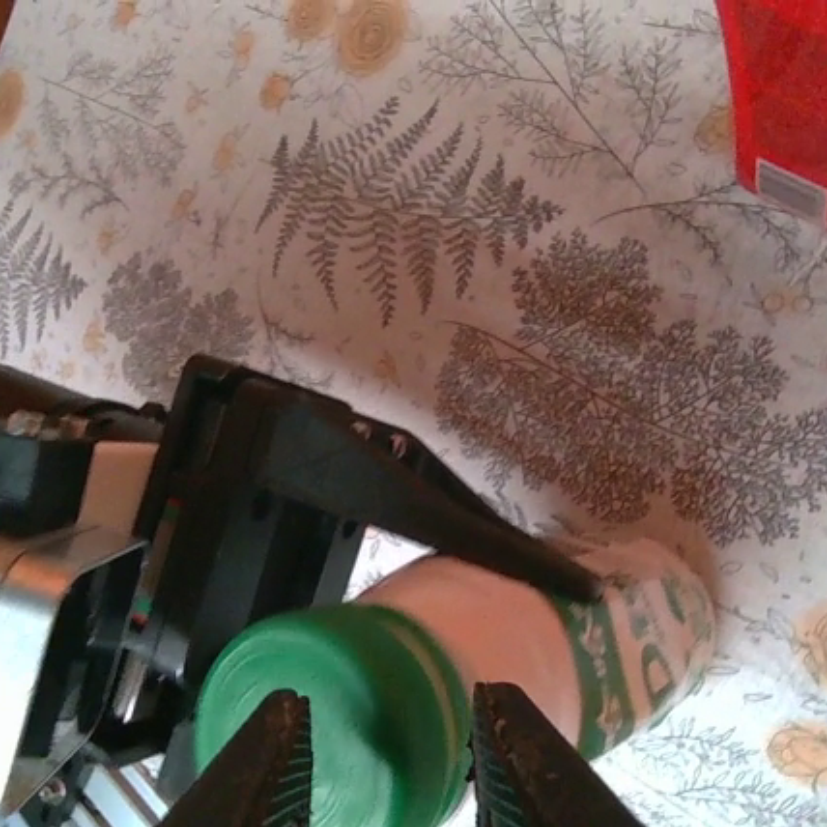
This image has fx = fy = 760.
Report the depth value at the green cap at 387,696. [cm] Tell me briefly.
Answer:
Looks like 10.3 cm.
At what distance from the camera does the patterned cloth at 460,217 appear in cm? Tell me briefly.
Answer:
Close to 32.4 cm.
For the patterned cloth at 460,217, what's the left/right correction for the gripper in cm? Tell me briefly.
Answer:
Best guess: 3.4 cm to the right.
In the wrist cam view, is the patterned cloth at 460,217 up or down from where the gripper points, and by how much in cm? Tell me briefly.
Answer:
Estimate: 2.3 cm up.
